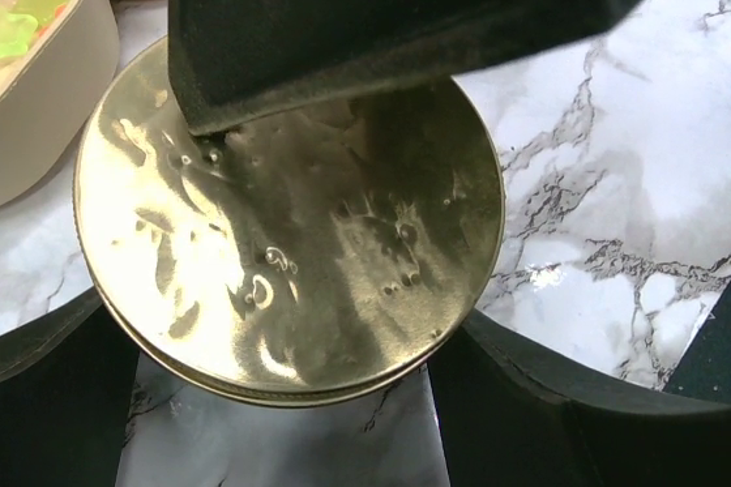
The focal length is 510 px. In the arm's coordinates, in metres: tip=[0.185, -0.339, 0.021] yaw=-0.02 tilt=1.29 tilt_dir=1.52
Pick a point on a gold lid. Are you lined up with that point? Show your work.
Gold lid: pixel (291, 256)
Where the gripper would land if it went straight down: (294, 298)
Gap right in the image: about -0.004 m
Gap up in the image: about -0.009 m, ignoring height (the point only appears above the landing spot because of the viewpoint)
Image right, in the arm's axes = (cos(yaw), sin(yaw)) = (cos(-0.02), sin(-0.02)) = (1.000, -0.020)
Image up, in the arm's axes = (-sin(yaw), cos(yaw)) = (0.020, 1.000)
Move = gap right * image right + gap up * image up = -0.004 * (1.000, -0.020) + (-0.009) * (0.020, 1.000) = (-0.004, -0.009) m
Target = tip + move = (0.185, -0.339) + (-0.004, -0.009) = (0.181, -0.348) m
Distance to move = sqrt((-0.004)^2 + (-0.009)^2) = 0.010 m
Lined up (within 0.02 m)? 0.010 < 0.02, so yes
